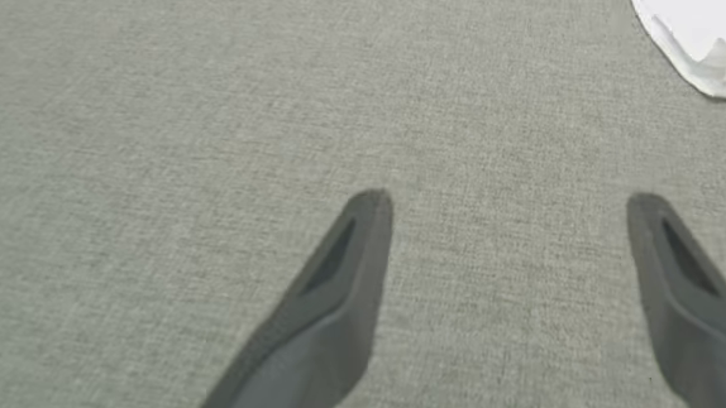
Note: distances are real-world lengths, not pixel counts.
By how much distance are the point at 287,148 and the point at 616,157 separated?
0.365 feet

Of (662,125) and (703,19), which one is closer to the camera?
(662,125)

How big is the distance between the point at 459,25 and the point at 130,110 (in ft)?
0.440

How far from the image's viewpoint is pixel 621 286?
16.5 cm

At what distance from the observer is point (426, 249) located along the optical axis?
18.2 cm

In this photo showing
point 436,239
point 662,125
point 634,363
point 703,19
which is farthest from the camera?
point 703,19

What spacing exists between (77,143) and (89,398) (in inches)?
3.83

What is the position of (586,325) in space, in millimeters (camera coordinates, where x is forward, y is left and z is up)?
(158, -58, -33)

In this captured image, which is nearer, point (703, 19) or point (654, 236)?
point (654, 236)

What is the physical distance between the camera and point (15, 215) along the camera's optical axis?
20.9cm

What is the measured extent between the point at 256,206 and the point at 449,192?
0.058 meters

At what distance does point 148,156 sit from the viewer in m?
0.222

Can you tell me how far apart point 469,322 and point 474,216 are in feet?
0.123

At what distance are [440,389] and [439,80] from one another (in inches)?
5.09

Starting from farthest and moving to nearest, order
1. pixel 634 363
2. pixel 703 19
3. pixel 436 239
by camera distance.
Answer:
pixel 703 19, pixel 436 239, pixel 634 363

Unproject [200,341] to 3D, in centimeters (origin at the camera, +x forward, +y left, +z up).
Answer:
(17.0, 3.8, -3.4)

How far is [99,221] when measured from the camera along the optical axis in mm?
203

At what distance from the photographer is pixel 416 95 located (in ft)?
0.769

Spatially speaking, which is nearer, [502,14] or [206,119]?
[206,119]

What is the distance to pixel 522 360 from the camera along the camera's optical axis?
155 millimetres

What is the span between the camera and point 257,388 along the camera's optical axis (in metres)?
0.075

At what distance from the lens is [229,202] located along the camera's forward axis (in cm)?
20.3

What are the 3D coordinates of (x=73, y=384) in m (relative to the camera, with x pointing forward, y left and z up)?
(0.167, 0.065, -0.042)
